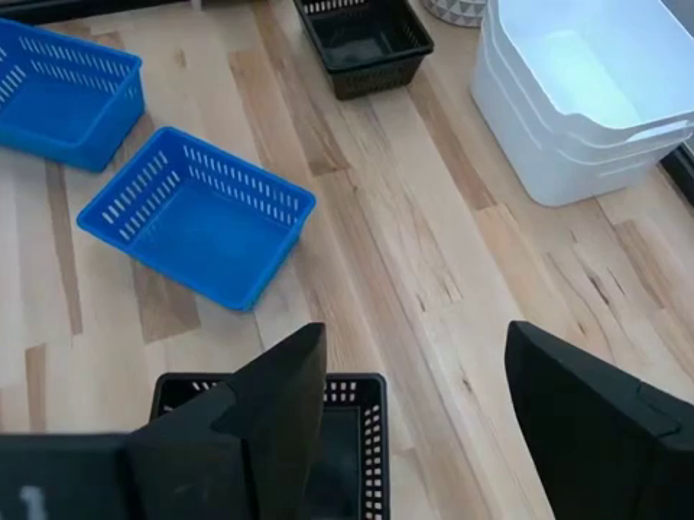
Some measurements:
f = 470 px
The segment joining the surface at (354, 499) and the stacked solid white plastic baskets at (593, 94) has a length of 43.8 cm.
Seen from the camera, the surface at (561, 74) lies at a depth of 47.5 cm.
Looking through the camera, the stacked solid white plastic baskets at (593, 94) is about 46.0 cm away.
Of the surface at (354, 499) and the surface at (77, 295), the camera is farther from the surface at (77, 295).
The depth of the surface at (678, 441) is 5.4 cm.
